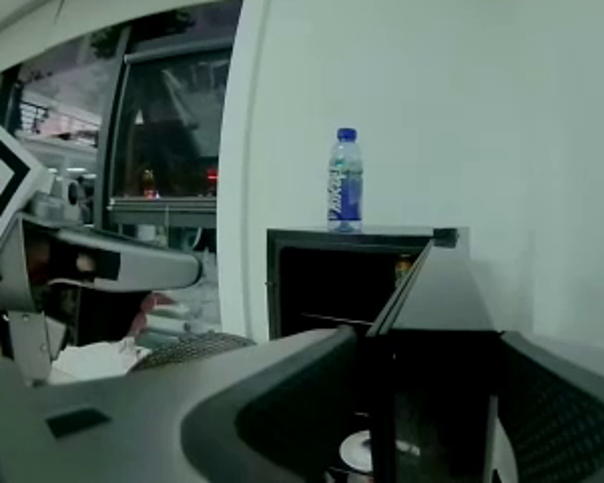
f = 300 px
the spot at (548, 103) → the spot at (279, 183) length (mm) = 880
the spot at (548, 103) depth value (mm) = 590
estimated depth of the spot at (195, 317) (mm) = 1817
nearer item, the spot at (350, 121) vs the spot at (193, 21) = spot at (350, 121)
